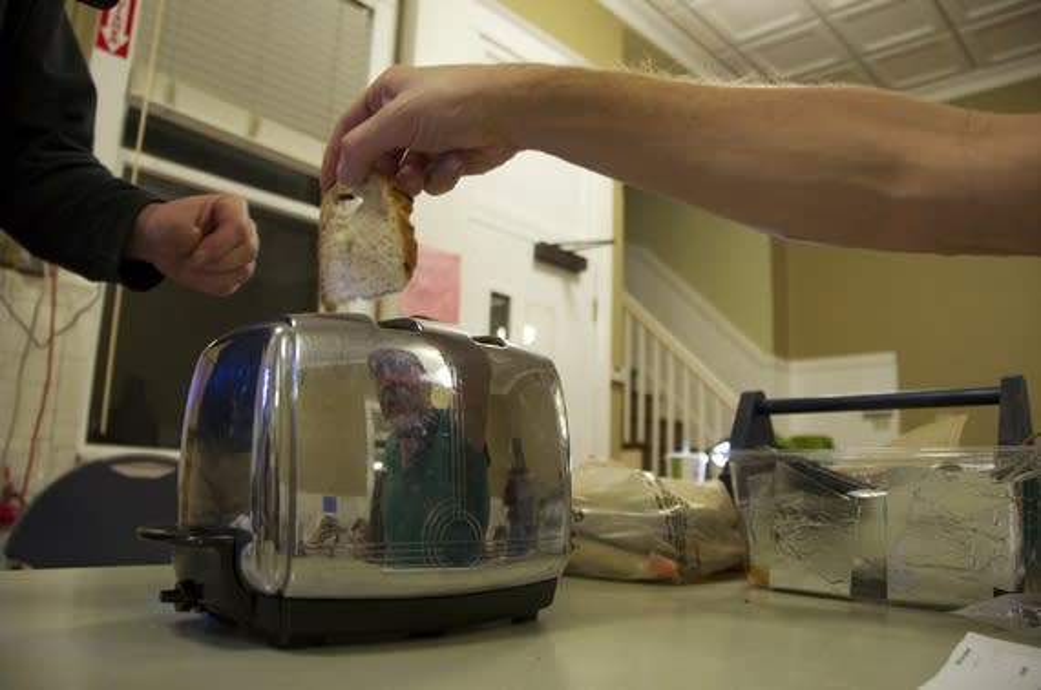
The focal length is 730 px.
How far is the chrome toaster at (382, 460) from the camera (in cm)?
47.6
